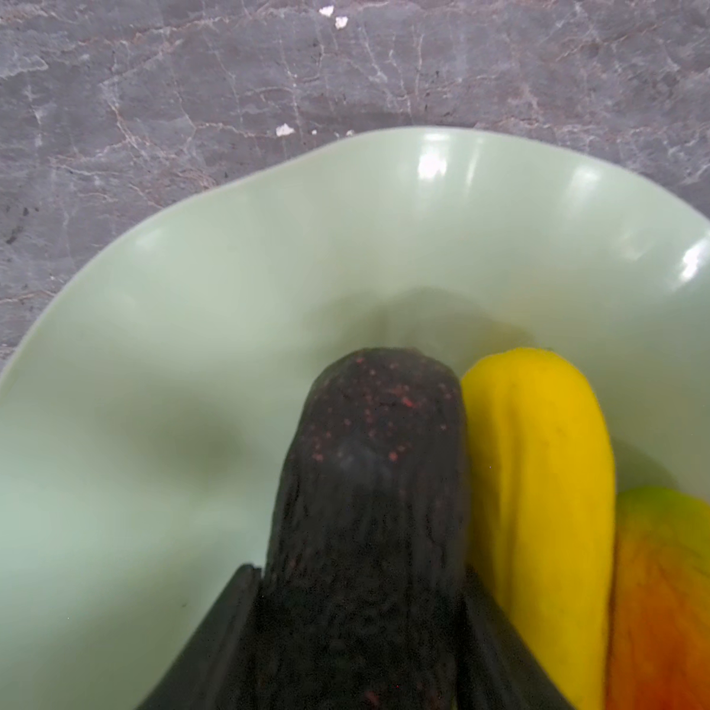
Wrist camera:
To decrease the gap between the long yellow fruit located at 542,464 and the black oval fake fruit located at 364,568 by moving only the long yellow fruit located at 542,464, do I sweep it left or right in the image? Left
If the camera turned toward the long yellow fruit located at 542,464 and badly overshot, from which edge of the view would the long yellow fruit located at 542,464 leave, left or right? Left
To help someone find the black oval fake fruit located at 364,568, should I tell them to look left of the red-orange oblong fruit located at 700,646 in the image? Yes
With the camera's leftward direction counted as positive, is the sideways correction the gripper needs to line up with the red-orange oblong fruit located at 700,646 positive or negative? Negative
Treating the image as a 2D array with row 0 at the bottom, is the long yellow fruit located at 542,464 in a higher-numbered row than the red-orange oblong fruit located at 700,646? Yes
